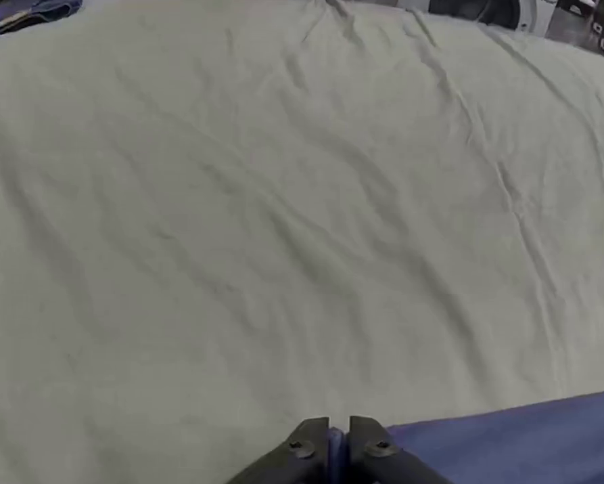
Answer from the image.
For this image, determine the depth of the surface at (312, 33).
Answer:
roughly 520 mm
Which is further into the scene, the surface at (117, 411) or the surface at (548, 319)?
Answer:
the surface at (548, 319)
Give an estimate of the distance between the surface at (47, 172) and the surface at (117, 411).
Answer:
roughly 219 mm
